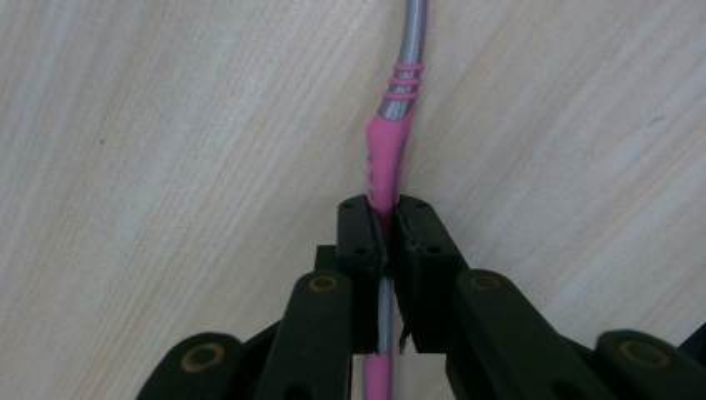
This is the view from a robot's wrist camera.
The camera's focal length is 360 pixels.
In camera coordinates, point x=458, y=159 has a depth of 4.2 in.
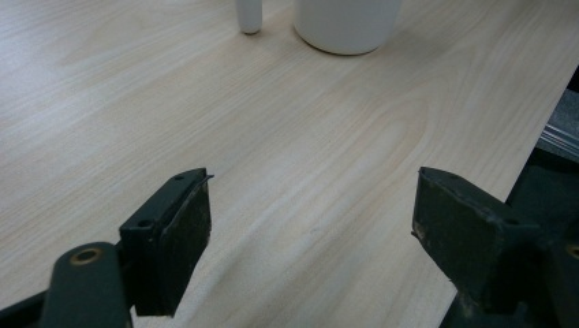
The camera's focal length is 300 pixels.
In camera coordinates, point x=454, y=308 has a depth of 4.6 in.
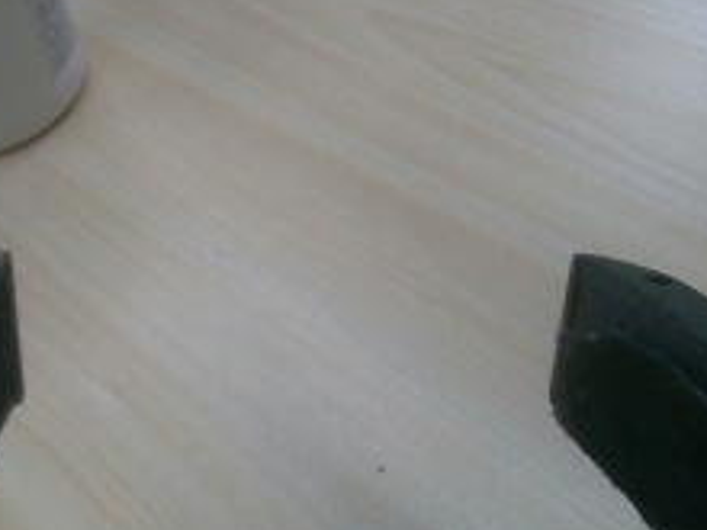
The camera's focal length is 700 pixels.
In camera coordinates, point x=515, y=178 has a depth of 8.3 in.
